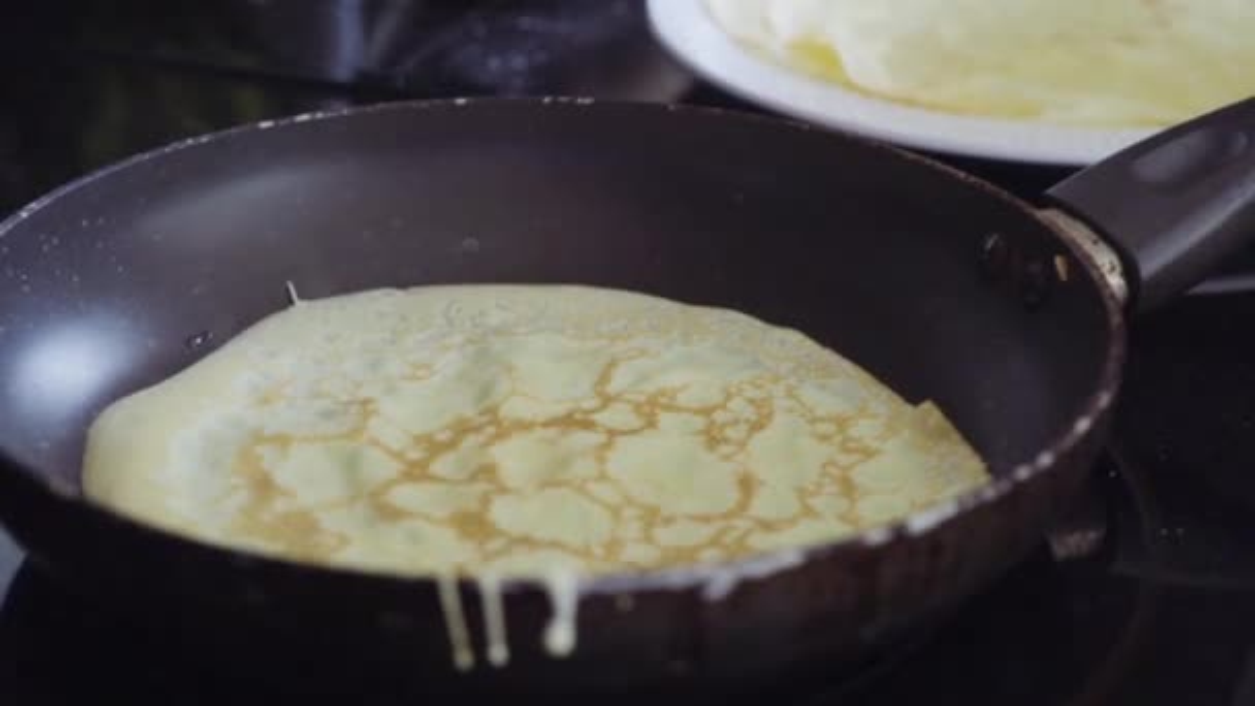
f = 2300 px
Input: please estimate depth for the golden brown pancake at (519, 434)
A) 331 millimetres
B) 531 millimetres
Output: B
Input: I'd like the real length of the golden brown pancake at (519, 434), please.
A) 439 millimetres
B) 300 millimetres
C) 140 millimetres
D) 205 millimetres
Output: D
